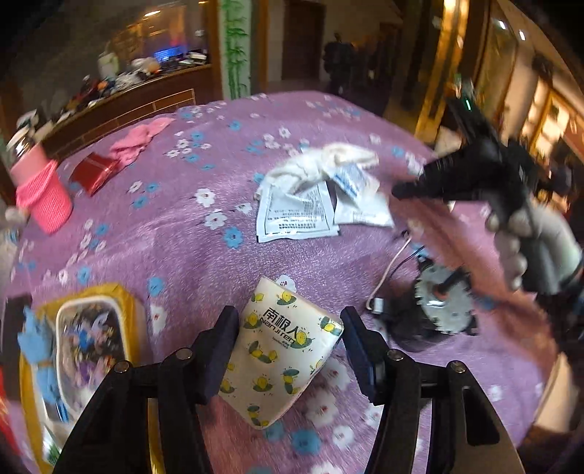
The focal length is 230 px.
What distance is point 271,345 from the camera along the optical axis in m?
0.10

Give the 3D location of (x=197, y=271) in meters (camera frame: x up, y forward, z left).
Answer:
(-0.017, 0.189, 0.082)

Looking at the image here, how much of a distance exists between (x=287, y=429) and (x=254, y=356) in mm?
76

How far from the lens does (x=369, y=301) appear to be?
0.560 feet

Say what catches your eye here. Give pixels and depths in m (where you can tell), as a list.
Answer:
- red pouch (93, 175)
- purple floral cloth (175, 218): 0.224 m
- yellow-rimmed package (84, 346)
- toothed disc (438, 310): 0.125 m
- white tissue pack (281, 361): 0.097 m
- pink cloth (139, 142): 0.326 m

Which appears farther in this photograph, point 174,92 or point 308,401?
point 174,92

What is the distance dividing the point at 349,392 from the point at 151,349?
0.509 ft

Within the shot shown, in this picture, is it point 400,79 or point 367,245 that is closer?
point 367,245

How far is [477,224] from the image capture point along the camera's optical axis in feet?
0.85

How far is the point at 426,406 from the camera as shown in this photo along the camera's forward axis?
0.405ft

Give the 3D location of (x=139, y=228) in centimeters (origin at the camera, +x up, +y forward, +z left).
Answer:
(2.7, 21.6, 17.1)

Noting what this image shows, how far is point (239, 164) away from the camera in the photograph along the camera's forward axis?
0.986ft

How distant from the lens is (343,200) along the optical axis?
255mm

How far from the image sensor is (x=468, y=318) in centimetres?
12.0

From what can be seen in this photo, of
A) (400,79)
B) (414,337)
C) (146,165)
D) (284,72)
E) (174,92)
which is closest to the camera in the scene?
(414,337)

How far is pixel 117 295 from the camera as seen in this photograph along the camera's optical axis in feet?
0.44

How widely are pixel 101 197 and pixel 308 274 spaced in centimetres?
33.8

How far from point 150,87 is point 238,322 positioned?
111.8 cm
